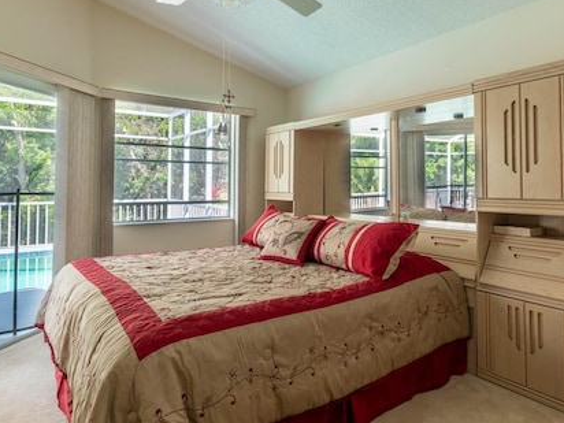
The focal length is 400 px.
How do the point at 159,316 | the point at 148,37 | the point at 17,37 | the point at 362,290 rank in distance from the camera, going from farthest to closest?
the point at 148,37
the point at 17,37
the point at 362,290
the point at 159,316

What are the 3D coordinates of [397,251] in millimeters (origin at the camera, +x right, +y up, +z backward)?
(729, -247, -2391)

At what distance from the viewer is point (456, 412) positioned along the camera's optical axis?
2036 mm

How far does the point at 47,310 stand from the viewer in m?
2.86

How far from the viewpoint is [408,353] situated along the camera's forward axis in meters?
2.16

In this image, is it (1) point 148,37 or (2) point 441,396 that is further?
(1) point 148,37

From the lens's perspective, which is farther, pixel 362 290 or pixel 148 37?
pixel 148 37

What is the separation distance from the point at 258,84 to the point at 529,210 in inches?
140

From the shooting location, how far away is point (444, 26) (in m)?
2.92

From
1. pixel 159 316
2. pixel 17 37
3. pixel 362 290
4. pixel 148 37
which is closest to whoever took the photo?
pixel 159 316

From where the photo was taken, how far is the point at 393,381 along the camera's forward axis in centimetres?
213

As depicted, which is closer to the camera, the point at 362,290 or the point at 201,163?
the point at 362,290

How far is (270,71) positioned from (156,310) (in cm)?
353

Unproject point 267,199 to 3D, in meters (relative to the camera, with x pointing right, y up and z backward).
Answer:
(-0.14, 0.15, -4.69)

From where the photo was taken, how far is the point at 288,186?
427 cm

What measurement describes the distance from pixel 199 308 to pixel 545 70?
86.6 inches

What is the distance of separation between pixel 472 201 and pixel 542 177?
2.23ft

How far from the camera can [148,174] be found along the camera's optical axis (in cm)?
440

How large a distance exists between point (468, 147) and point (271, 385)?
2123 mm

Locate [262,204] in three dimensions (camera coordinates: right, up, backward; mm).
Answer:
(-215, 85, -4917)

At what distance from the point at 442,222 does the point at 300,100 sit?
259 cm

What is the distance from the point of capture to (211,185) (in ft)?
15.6

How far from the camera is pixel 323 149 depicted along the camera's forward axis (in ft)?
14.1
